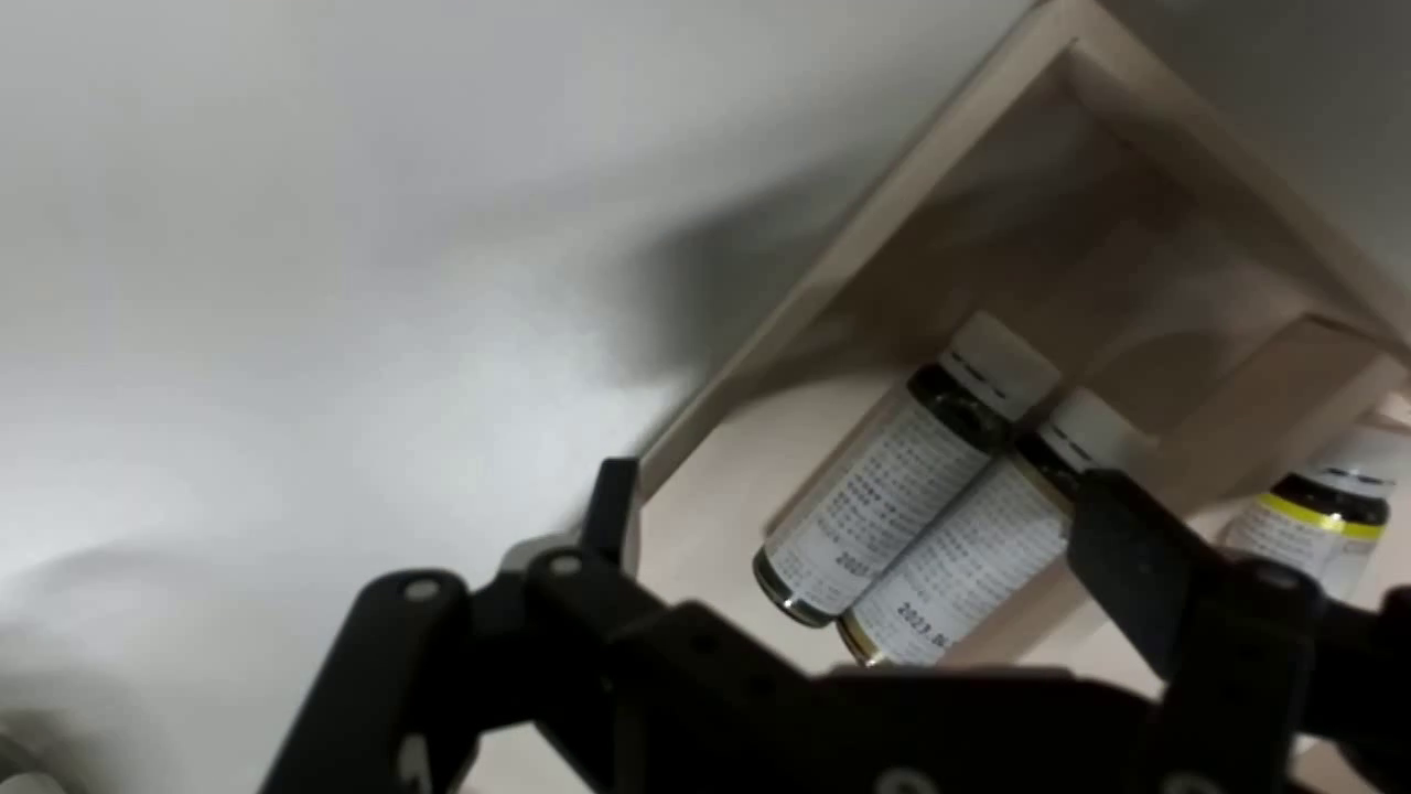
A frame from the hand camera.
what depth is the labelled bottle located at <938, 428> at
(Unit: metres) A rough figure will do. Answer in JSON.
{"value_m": 0.17}
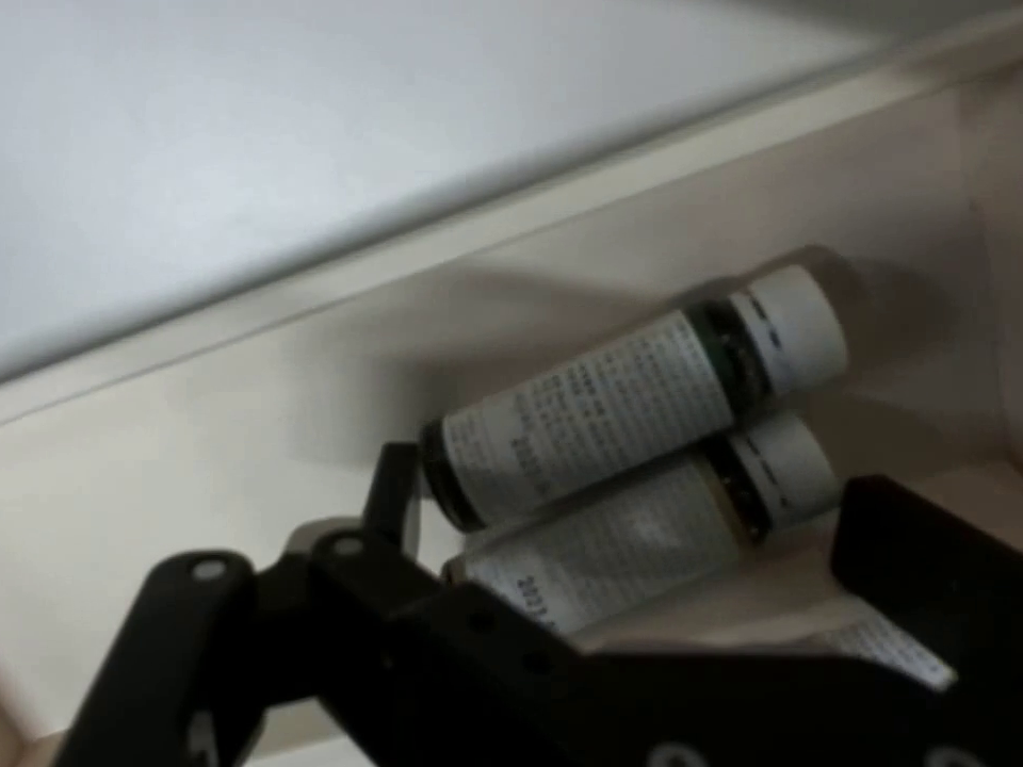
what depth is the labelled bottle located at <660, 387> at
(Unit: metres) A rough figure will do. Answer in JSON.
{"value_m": 0.14}
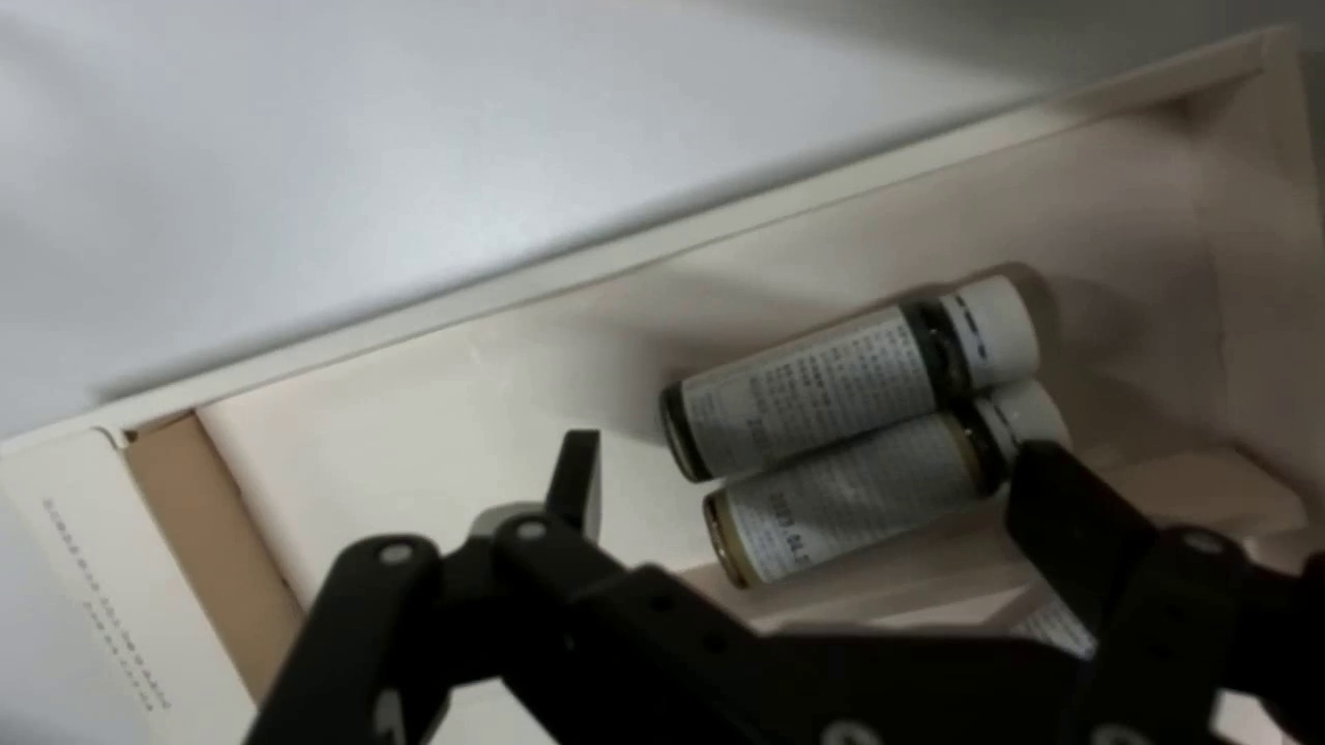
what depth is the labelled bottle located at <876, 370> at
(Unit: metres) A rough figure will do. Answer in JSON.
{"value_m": 0.16}
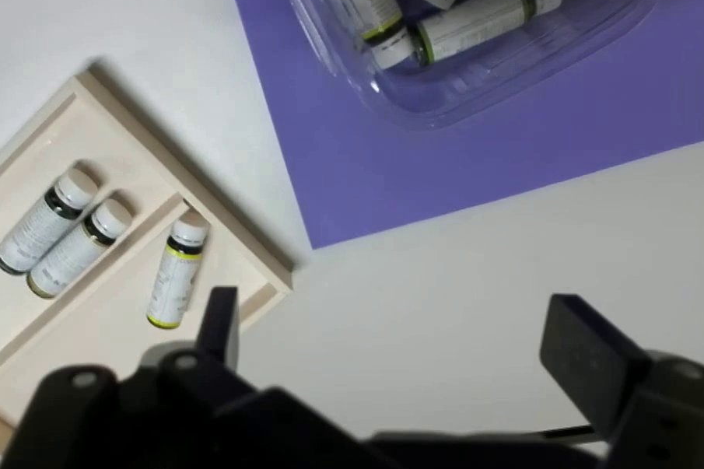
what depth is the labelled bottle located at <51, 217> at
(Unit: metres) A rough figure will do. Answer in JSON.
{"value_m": 0.35}
